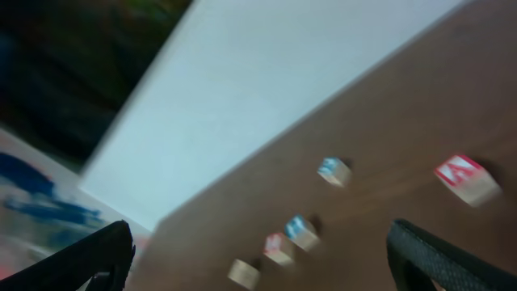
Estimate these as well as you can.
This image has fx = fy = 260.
On which side, left or right, of the fingers is the cube @ x=334, y=170? Answer in a sentence.
For the cube @ x=334, y=170, it's right.

Horizontally speaking, is the block @ x=464, y=176 right of the tool tip?
Yes.

Please report the distance between the lens and the block @ x=464, y=176. Tell me briefly.
Roughly 0.238 meters.

Tell me how much farther the gripper must advance to line up with the cube @ x=334, y=170. Tell me briefly.
0.273 meters or so.

